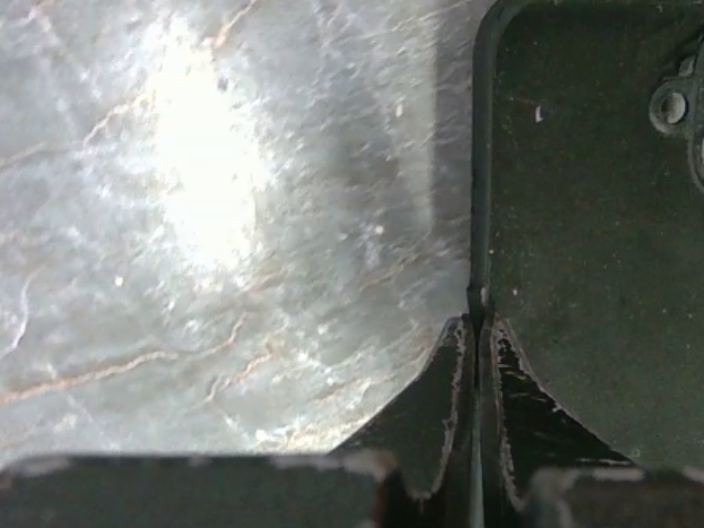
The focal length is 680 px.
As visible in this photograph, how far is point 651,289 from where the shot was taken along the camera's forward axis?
15.7cm

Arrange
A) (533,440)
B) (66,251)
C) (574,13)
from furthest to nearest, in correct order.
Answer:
(66,251) → (574,13) → (533,440)

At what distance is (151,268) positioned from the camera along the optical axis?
16.1 cm

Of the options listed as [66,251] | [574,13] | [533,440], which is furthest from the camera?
[66,251]

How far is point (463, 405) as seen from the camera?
3.75 inches

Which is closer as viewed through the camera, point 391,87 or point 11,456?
point 391,87

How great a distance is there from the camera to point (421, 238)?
15.8cm

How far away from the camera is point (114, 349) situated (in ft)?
0.55

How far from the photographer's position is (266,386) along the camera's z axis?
17.2 cm

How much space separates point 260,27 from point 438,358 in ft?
0.25

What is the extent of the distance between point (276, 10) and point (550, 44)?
0.186 ft

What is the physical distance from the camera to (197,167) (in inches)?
6.02

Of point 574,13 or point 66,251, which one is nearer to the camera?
point 574,13

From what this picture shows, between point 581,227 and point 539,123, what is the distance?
0.03 m

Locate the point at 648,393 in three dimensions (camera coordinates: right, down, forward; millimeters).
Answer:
(77, 34, 166)

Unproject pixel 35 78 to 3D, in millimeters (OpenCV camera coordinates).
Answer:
(-61, -37, 147)

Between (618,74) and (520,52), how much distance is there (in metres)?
0.02

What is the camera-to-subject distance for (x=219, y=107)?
0.486 feet

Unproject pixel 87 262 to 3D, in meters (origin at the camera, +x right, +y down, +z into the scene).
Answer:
(-0.056, 0.000, 0.161)

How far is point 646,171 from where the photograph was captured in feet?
0.48

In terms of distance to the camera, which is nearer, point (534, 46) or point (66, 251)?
point (534, 46)

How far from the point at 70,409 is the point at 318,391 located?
5.7cm
